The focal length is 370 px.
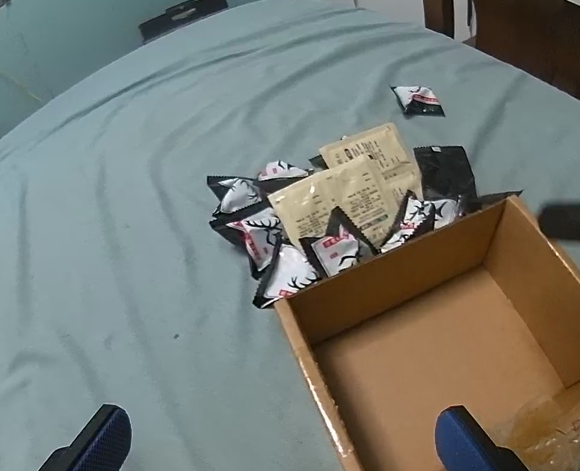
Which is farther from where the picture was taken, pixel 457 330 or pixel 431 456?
pixel 457 330

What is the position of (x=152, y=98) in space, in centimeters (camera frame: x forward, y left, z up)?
(57.3, 22.8, 24.0)

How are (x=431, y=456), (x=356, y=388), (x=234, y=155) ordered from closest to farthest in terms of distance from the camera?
1. (x=431, y=456)
2. (x=356, y=388)
3. (x=234, y=155)

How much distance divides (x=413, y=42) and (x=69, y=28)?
154.1 centimetres

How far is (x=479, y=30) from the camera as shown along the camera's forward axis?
1.861 feet

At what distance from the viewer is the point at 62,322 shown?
0.991ft

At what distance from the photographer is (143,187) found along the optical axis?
1.335ft

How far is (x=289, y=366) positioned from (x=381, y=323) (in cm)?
7.3

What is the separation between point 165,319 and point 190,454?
113 mm

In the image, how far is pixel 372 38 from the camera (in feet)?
1.886

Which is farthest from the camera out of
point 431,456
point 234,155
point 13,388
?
point 234,155

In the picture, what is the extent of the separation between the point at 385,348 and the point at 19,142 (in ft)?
2.764

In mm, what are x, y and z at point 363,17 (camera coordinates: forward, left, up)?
(672, -150, 465)

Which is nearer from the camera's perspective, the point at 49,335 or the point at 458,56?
the point at 49,335

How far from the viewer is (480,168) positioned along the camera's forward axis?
0.334 meters

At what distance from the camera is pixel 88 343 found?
28.2cm

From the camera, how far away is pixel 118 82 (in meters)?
0.688

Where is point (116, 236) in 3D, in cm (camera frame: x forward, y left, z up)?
(36.2, 18.1, 0.4)

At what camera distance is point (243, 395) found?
236mm

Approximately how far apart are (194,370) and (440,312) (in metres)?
0.187

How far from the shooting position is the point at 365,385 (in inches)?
9.06

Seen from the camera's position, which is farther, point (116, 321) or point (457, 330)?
point (116, 321)

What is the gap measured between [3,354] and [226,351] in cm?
25.9
